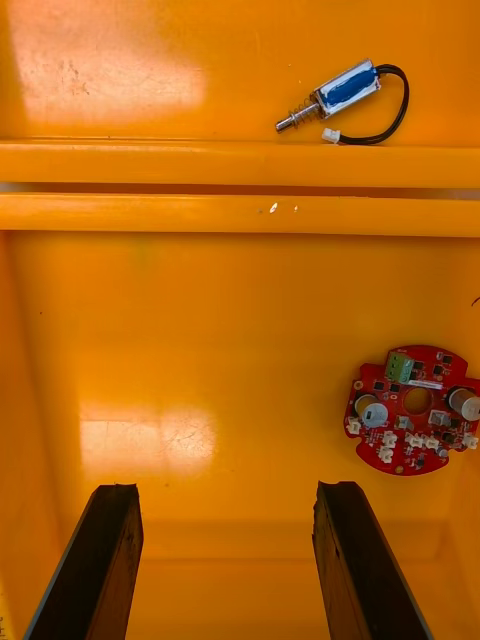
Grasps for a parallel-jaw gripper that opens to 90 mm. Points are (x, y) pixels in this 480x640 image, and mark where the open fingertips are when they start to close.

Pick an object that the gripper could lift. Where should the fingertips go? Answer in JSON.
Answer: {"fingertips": [[307, 66], [336, 137]]}

